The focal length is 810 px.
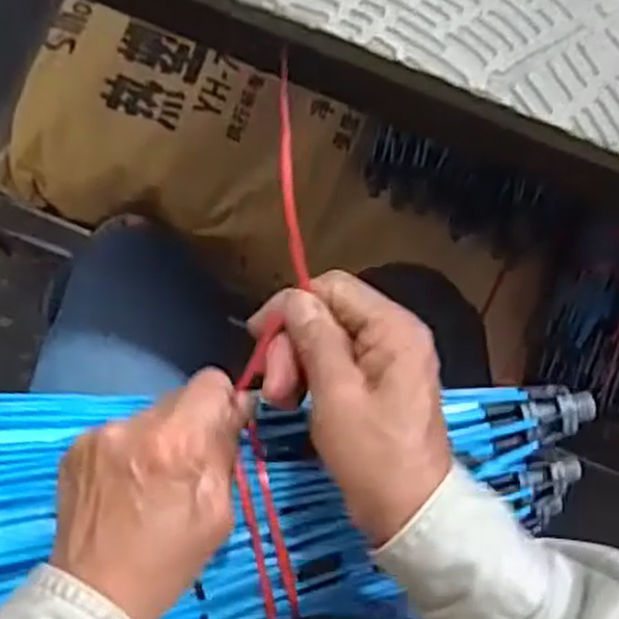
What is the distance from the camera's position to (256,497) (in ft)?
1.175

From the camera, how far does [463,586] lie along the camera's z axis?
0.289 m

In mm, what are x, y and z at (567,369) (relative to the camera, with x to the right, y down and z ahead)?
(270, 65, 826)

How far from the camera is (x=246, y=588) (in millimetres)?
362

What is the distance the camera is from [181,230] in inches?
35.88

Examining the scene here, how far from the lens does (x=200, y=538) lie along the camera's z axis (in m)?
0.320

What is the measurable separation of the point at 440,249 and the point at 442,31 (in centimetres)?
58.9

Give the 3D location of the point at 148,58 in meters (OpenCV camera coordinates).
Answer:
(-0.165, -0.255, 0.900)

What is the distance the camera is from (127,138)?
2.923ft

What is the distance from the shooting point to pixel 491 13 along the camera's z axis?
318mm

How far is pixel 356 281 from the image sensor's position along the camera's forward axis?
1.103ft

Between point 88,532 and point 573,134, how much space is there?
23.8cm

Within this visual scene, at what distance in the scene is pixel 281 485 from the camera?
1.183ft

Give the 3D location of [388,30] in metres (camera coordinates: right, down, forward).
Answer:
(0.030, -0.101, 0.314)
